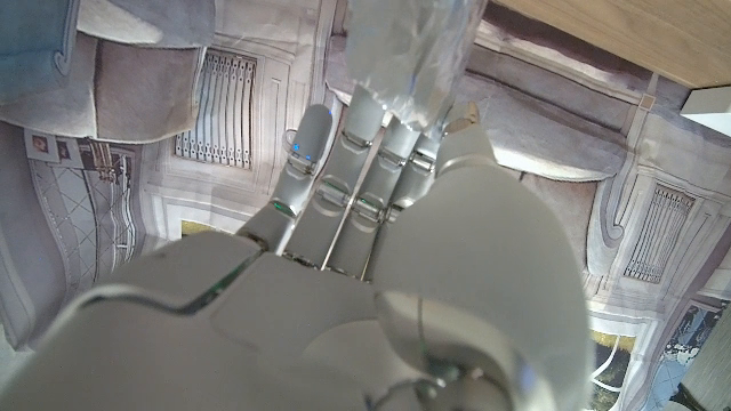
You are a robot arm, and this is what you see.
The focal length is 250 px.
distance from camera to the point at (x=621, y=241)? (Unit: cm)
Roughly 50.6 cm.

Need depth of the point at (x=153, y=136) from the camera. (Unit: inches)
18.8 in or so.

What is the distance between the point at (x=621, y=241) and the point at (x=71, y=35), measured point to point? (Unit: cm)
Around 103.2 cm.

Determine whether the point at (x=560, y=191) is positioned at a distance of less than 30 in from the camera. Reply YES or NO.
YES

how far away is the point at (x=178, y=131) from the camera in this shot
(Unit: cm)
Its depth is about 46.5 cm.

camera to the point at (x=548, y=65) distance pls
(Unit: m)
Close to 0.448 m.

